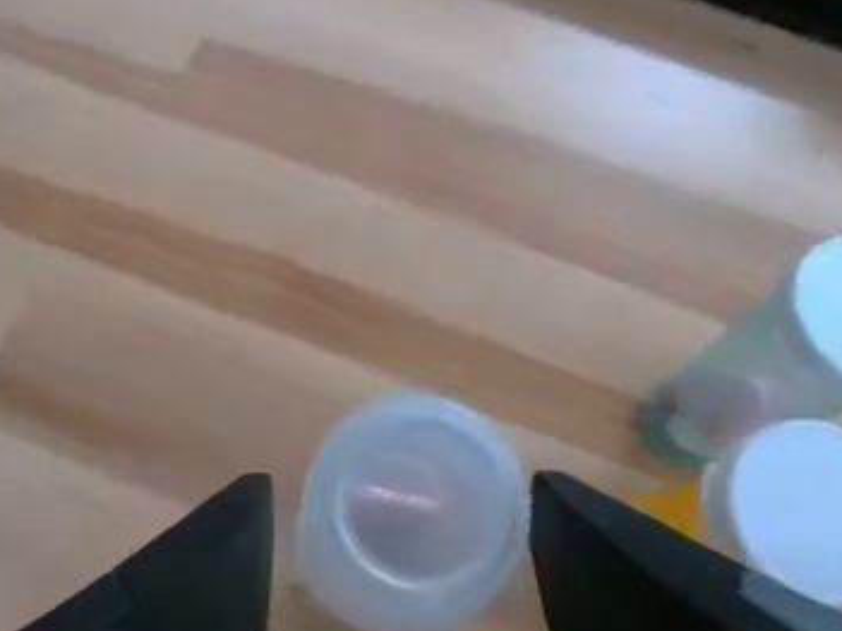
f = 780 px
(1) If someone wants the gripper to back off from the white cap @ (807, 505), which way, right or left, should they move it in the camera's view?
Solution: left
(2) In the camera's view, would moving the gripper a little to the left bring it sideways nearer to the white cap @ (807, 505)?
Solution: no
